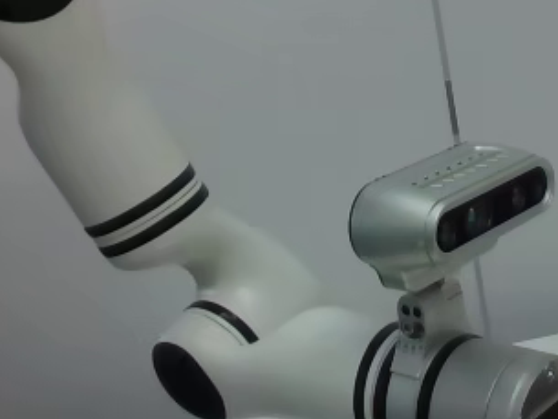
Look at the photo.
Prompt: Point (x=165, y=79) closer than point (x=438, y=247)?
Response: No.

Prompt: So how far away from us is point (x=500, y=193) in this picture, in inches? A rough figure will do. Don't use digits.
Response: Nineteen inches.

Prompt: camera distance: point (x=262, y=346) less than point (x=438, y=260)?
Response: No.

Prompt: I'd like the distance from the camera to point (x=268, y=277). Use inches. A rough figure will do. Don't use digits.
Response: Twenty-three inches.

